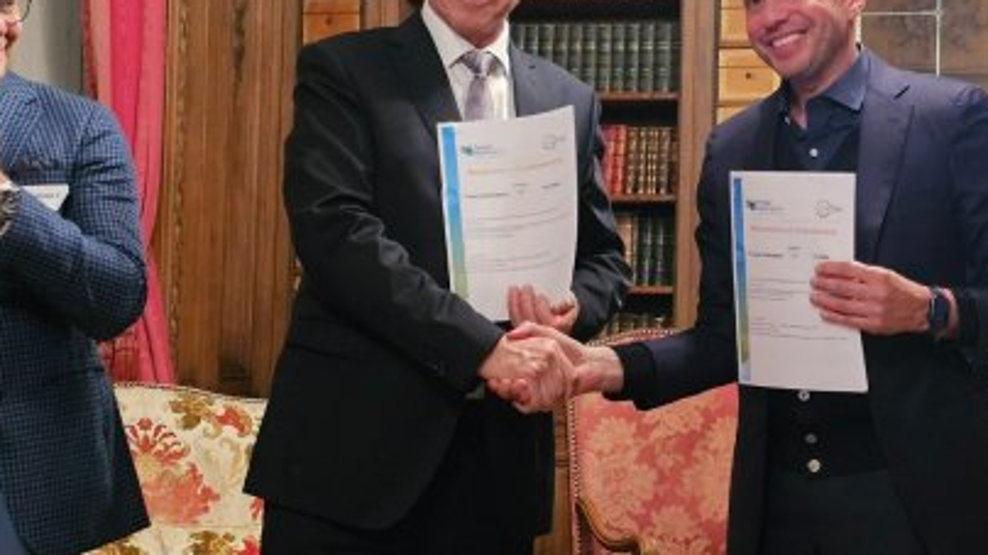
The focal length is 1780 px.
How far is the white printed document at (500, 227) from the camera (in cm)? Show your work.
Edges: (493, 119), (508, 321)
Real span: about 24.6 cm
Span in the image = sqrt((508 - 493)^2 + (321 - 119)^2) = 203 px
Depth = focal length * real span / span in the image = 1780 * 24.6 / 203 = 215.7 cm
